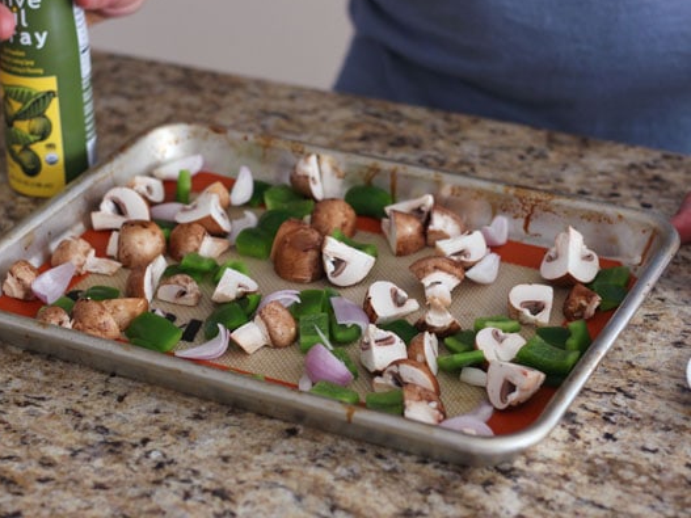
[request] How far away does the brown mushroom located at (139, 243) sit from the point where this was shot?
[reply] 97.8cm or so.
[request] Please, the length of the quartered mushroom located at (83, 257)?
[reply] 3.7cm.
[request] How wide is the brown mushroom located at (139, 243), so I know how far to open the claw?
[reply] roughly 3.0cm
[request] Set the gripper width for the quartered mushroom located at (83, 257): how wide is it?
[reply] Probably around 1.9cm.
